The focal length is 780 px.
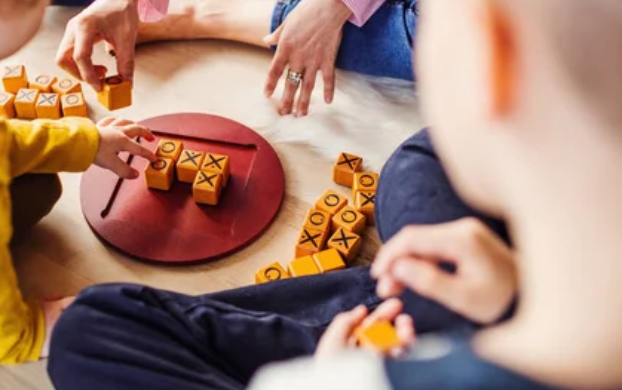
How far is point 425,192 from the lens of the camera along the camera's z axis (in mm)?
915

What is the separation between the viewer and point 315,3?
118 centimetres

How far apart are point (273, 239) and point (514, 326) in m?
0.69

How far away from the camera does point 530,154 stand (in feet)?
1.29

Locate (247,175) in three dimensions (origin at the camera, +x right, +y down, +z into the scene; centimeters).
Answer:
(-10, -3, 117)

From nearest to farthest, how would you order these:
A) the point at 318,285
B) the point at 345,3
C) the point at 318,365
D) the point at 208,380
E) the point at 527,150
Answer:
1. the point at 527,150
2. the point at 318,365
3. the point at 208,380
4. the point at 318,285
5. the point at 345,3

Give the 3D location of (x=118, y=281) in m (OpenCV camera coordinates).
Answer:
(-0.26, 0.12, 1.06)

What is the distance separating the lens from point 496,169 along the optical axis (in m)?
0.42

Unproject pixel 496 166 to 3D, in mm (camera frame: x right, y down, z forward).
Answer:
(98, -15, 416)

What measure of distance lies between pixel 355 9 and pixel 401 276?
2.34ft

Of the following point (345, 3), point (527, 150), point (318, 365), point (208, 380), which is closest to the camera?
point (527, 150)

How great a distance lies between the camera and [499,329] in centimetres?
45

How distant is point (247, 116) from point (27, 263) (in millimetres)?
426

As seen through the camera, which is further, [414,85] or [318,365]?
[414,85]

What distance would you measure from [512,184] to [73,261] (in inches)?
31.6

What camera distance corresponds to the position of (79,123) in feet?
3.36

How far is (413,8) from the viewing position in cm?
127

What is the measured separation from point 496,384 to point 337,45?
0.86 meters

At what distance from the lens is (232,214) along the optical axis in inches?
43.9

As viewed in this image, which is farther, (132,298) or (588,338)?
(132,298)

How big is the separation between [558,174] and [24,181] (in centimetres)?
79

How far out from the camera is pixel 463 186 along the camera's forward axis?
461 mm
